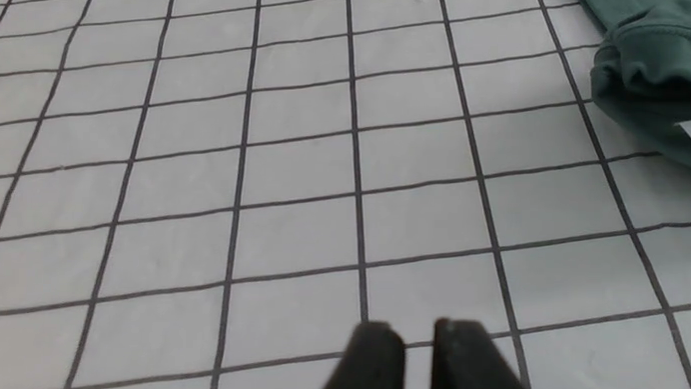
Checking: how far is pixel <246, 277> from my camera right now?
It's roughly 0.318 metres from the lens.
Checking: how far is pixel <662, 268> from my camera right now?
It's roughly 0.291 metres from the lens.
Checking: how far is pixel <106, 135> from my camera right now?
It's roughly 0.397 metres from the lens.
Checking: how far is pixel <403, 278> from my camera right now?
It's roughly 0.306 metres from the lens.
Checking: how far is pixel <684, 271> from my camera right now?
It's roughly 0.289 metres from the lens.
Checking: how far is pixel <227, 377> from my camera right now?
It's roughly 0.286 metres from the lens.
